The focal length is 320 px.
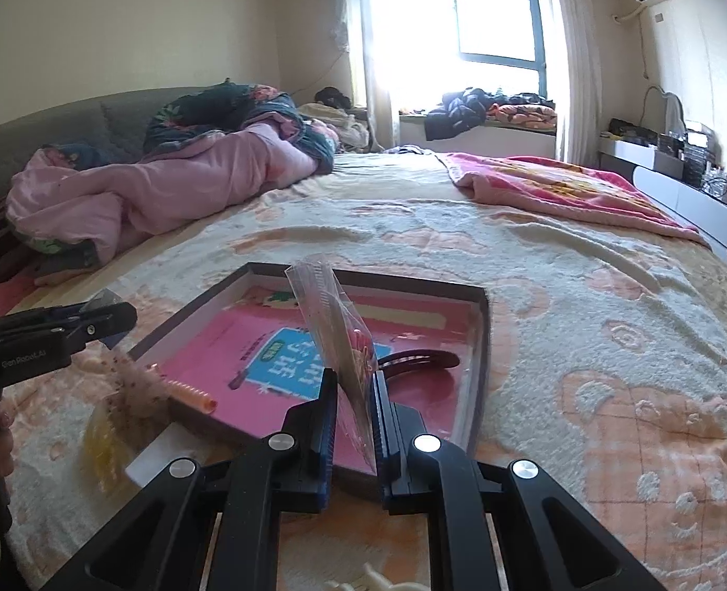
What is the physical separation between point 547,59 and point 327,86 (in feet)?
7.244

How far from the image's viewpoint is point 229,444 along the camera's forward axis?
19.5 cm

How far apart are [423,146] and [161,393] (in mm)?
2753

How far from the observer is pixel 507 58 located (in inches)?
91.50

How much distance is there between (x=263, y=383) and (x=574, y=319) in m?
0.339

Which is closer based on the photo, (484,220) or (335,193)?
(484,220)

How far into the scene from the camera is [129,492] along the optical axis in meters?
0.147

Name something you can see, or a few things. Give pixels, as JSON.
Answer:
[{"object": "tray", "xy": [482, 355]}, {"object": "clear packet", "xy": [335, 334]}]

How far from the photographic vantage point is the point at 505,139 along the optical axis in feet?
7.513

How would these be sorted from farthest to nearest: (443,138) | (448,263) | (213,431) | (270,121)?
(443,138) > (270,121) > (448,263) > (213,431)

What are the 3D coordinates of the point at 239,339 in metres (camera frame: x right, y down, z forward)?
(-0.129, 0.045, 0.318)

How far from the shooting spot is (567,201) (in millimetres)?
642

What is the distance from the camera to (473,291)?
0.319 m

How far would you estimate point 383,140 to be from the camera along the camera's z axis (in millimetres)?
2405

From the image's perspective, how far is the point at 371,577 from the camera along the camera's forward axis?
0.401 feet

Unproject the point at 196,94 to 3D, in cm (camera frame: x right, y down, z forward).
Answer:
(-67.2, -83.0, 99.6)

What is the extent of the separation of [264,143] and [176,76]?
1380mm

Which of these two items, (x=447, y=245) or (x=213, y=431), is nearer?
(x=213, y=431)
